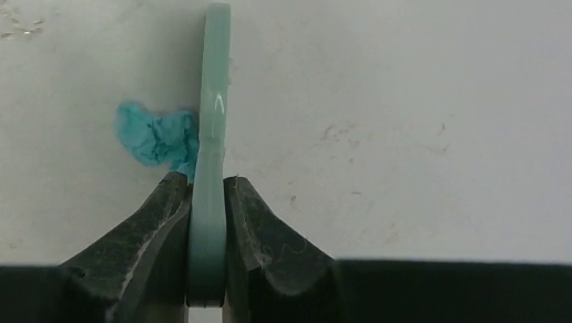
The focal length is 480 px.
Question: What is the depth value of the spot at column 523, row 236? Say it as you would aloud.
Answer: Forty-five centimetres

Question: 40 centimetres: is the spot at column 300, row 89 farther than that from the camera?
Answer: Nope

Question: Which one is closer to the lens, the spot at column 169, row 183 or the spot at column 415, row 95, in this image?
Answer: The spot at column 169, row 183

Question: Depth to the spot at column 264, row 53, please. Say it as you would aloud.
Answer: Twenty-nine centimetres

Question: Which of the spot at column 363, row 200 and the spot at column 0, row 154 is at the greater distance from the camera?
Answer: The spot at column 363, row 200

